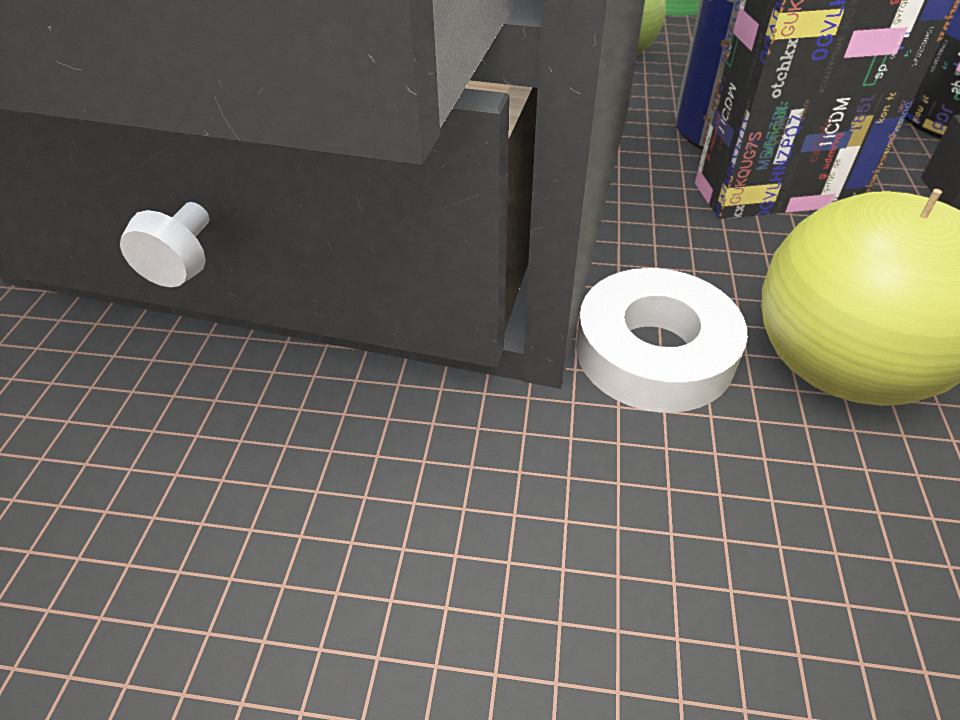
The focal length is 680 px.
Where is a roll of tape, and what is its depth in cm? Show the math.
Pixel: (652, 366)
Endpoints: (579, 327), (741, 354)
Apparent size = sqrt((741 - 579)^2 + (354 - 327)^2) = 164 px
Actual size: about 6.5 cm
Distance = focal length * actual size / apparent size = 680 * 6.5 / 164 = 27.0 cm
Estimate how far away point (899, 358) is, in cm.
23.2
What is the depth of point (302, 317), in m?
0.28
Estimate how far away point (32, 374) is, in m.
0.29
